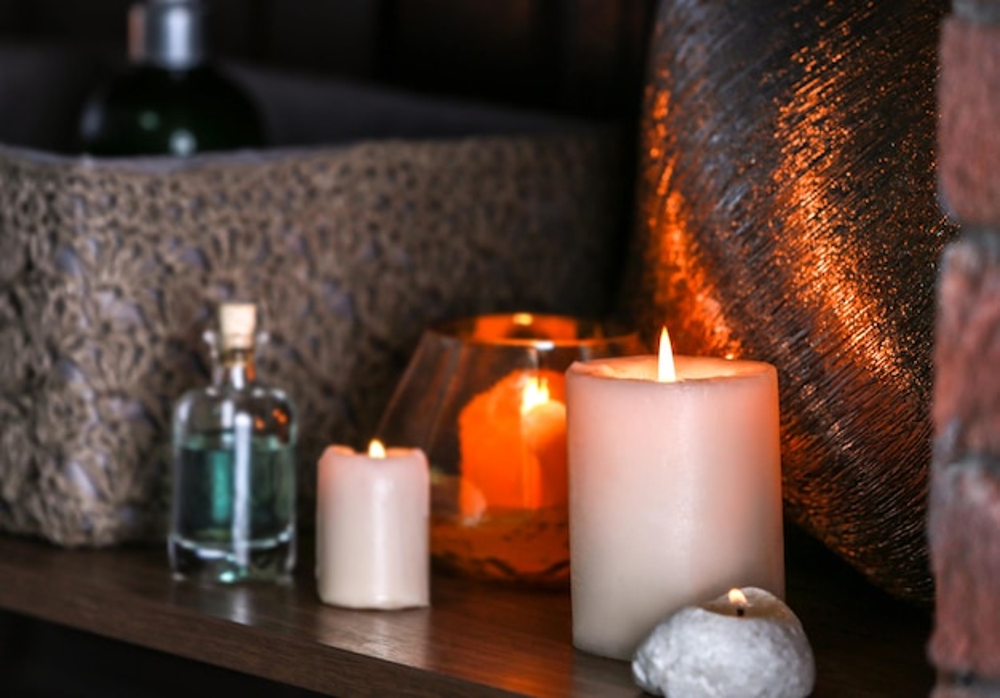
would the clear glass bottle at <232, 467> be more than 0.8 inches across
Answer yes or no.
Yes.
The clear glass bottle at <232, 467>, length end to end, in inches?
4.4 inches.
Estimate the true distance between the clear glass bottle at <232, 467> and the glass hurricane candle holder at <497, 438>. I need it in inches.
4.3 inches.
